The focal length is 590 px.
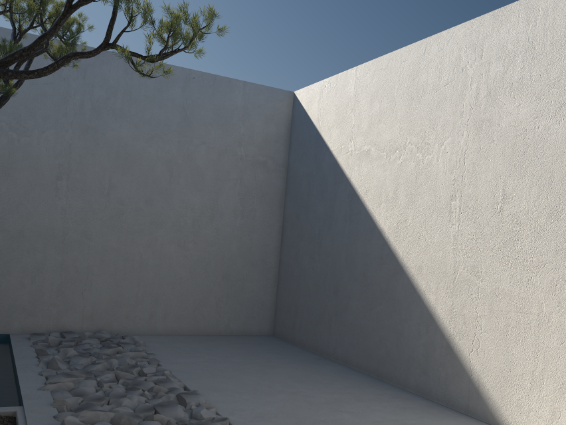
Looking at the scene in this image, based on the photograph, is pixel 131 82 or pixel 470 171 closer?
pixel 470 171

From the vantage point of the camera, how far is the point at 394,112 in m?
4.99

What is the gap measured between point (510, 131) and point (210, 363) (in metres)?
2.91

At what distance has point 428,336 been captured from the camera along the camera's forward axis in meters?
4.31

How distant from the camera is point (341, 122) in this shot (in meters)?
5.74

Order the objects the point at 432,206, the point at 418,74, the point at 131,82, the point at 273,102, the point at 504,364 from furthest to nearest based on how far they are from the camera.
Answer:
1. the point at 273,102
2. the point at 131,82
3. the point at 418,74
4. the point at 432,206
5. the point at 504,364

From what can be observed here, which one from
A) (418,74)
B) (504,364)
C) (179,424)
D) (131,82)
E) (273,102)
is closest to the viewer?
(179,424)

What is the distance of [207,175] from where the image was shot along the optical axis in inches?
246

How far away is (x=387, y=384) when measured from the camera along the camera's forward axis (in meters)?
4.58

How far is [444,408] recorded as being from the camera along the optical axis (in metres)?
3.99

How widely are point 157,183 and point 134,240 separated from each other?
2.04 ft

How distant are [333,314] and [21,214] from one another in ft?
9.94

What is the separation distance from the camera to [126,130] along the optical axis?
5.88 metres

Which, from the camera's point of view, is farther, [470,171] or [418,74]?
[418,74]

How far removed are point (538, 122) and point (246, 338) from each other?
12.2 ft

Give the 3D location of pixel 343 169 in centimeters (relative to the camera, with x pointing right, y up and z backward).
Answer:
(58, 40, -560)

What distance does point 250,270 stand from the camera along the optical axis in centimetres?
646

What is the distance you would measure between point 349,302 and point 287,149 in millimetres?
2132

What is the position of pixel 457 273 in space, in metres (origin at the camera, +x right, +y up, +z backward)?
(1.23, -0.43, -4.11)

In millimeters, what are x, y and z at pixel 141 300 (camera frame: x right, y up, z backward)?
(-1436, -895, -5915)

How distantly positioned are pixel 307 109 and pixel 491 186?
9.36 feet

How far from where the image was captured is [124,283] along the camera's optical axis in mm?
5843

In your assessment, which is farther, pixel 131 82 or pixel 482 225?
pixel 131 82
